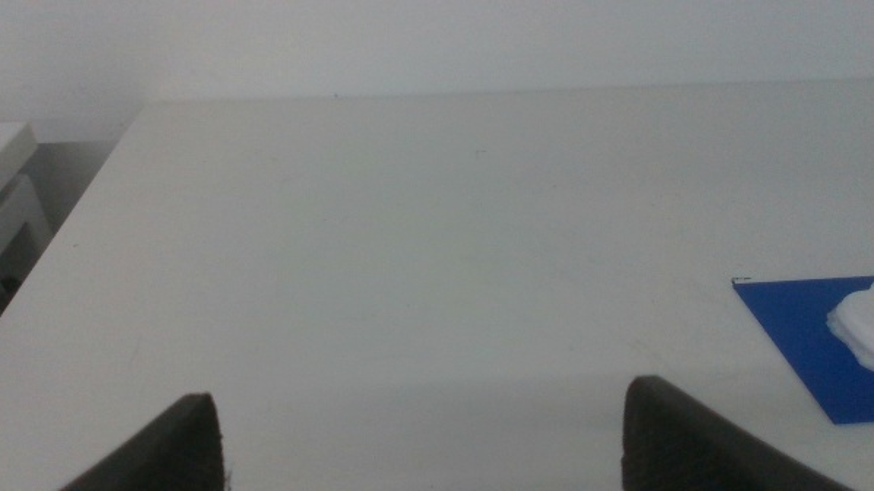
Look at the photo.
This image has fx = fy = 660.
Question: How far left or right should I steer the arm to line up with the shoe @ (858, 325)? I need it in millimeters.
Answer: I'd say 207 millimeters right.

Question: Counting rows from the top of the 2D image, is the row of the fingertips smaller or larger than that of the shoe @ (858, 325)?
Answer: The row number is larger for the fingertips.

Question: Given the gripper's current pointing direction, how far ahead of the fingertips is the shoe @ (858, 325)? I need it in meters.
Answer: About 0.178 meters, forward only.

